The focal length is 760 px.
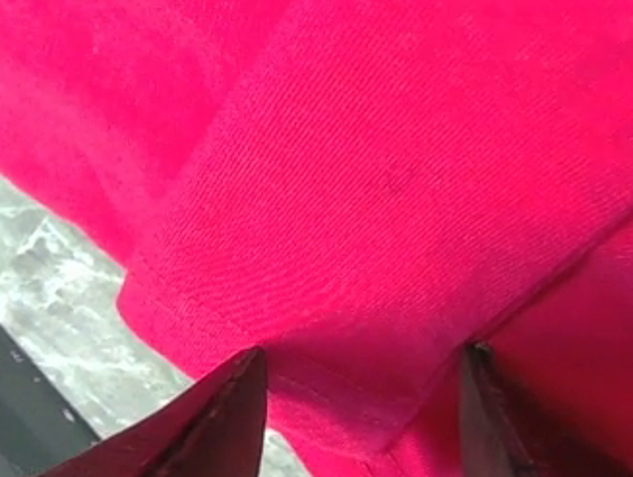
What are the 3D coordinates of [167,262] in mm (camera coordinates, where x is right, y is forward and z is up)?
(-27, 143, -5)

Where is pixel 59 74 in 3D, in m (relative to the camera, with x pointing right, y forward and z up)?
(-0.049, 0.151, 0.031)

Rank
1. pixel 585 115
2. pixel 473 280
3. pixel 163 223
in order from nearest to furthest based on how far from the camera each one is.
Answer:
pixel 585 115
pixel 473 280
pixel 163 223

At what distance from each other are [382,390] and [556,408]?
32 millimetres

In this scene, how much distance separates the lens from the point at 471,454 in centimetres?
12.1

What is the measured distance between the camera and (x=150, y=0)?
12.8cm

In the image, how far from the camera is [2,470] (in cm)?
32.3

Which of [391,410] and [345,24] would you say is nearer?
[345,24]

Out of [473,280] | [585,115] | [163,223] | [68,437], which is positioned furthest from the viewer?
[68,437]

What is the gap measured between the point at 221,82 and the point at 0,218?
0.12m

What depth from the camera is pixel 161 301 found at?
0.15 metres

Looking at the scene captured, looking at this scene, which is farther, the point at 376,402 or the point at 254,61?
the point at 376,402

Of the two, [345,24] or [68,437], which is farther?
[68,437]

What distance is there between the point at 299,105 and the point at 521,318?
1.92 inches

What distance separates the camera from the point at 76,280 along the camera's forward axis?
21.7 cm

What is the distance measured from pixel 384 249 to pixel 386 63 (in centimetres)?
3.0

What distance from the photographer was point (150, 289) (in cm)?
15.0

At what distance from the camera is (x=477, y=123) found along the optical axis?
10.6cm

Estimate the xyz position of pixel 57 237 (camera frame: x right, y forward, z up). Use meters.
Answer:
(-0.069, 0.212, 0.000)

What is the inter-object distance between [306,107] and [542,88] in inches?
1.41

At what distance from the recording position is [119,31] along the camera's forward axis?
0.456 ft

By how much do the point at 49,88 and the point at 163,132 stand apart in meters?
0.03

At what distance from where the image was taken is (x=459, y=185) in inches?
4.40
